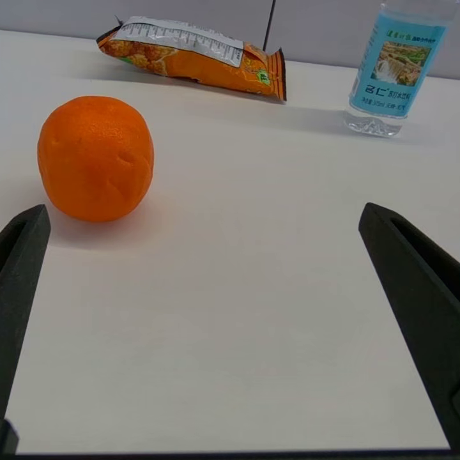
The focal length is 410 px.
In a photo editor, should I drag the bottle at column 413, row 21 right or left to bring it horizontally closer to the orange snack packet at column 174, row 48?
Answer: left
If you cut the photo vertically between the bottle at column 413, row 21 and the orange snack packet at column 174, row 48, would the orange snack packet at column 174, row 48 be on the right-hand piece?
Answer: no
